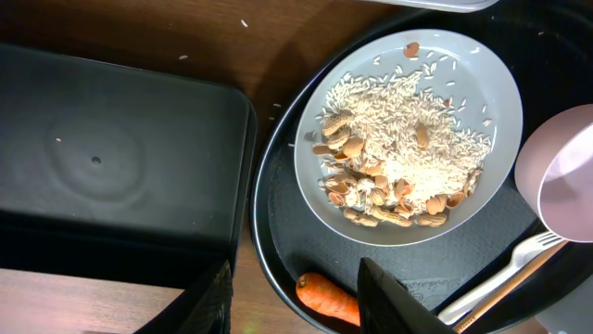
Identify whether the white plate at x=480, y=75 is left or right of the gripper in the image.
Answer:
Right.
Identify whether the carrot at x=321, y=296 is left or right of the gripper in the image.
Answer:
Right.
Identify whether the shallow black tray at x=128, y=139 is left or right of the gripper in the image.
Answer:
Left.
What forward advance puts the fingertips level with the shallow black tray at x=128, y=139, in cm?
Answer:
17.0 centimetres.
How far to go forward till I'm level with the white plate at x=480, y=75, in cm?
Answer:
17.2 centimetres.
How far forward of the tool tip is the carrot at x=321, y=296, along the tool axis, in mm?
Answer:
139 millimetres.
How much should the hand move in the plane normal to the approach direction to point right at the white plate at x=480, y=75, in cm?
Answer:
14.4 centimetres to the right and 3.4 centimetres up.
